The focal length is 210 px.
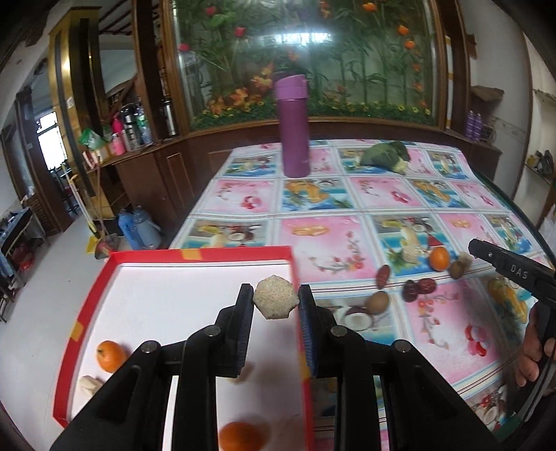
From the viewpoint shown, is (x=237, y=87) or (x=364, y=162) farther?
(x=237, y=87)

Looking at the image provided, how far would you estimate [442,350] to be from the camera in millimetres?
143

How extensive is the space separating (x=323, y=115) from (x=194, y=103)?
0.86 meters

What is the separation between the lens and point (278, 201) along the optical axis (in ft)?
1.27

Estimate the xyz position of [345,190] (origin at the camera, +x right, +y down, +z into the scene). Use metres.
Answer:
(0.137, -0.087, 0.398)

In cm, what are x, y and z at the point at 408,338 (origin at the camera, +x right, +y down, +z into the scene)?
(13.3, 10.4, 16.7)

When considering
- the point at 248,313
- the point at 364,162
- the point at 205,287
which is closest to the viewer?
the point at 248,313

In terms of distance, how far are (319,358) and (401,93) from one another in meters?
1.60

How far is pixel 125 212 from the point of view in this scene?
1.37m

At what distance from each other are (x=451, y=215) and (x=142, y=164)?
1.60 metres

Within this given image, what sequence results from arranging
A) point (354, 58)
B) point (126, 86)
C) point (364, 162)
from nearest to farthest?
point (364, 162), point (354, 58), point (126, 86)

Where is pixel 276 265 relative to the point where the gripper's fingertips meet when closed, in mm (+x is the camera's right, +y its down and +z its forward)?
(1, 2, 128)

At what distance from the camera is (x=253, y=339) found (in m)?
0.19

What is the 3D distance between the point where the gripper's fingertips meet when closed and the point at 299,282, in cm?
11.9

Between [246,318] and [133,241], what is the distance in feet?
5.67

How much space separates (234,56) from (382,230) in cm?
134.3

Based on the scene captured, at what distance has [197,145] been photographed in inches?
50.26

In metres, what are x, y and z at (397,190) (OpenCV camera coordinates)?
(0.251, -0.092, 0.384)

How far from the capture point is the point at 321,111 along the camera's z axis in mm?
1160

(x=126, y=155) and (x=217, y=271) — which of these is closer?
(x=217, y=271)

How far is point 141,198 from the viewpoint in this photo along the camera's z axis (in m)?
1.39

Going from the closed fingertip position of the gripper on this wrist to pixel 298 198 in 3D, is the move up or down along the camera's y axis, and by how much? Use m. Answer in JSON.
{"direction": "up", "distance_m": 0.102}

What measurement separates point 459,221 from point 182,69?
160.0 centimetres

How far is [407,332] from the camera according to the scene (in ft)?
0.56

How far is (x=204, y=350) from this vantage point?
0.212 feet

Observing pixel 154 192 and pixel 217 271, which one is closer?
pixel 217 271

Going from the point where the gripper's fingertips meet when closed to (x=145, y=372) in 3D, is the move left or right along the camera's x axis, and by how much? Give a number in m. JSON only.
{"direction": "left", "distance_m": 0.042}
